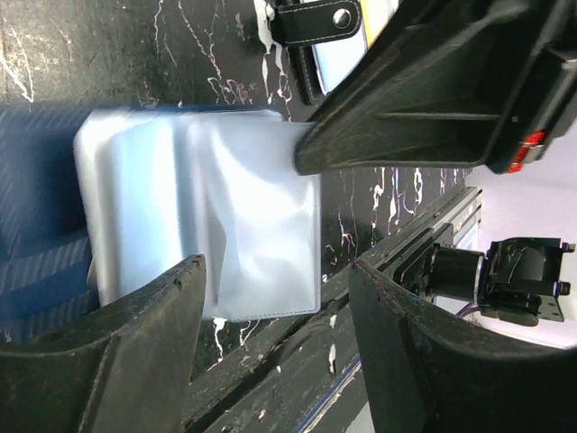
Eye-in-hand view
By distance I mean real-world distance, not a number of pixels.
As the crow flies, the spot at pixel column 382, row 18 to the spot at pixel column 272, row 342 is 10.2 inches.
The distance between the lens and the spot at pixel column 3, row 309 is 5.1 inches.
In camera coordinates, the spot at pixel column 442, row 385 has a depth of 2.5 inches.
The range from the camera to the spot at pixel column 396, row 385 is 3.5 inches.
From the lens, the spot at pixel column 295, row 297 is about 6.9 inches away.
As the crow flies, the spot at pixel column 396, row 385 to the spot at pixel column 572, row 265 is 15.1 inches.
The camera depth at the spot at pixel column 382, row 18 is 12.1 inches.
